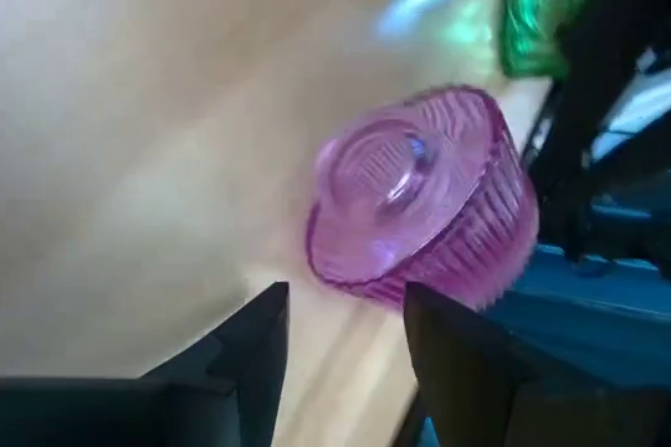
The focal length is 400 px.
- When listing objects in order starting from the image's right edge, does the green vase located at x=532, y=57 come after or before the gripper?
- before
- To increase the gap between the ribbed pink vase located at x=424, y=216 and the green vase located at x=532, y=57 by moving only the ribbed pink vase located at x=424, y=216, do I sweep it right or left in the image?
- left
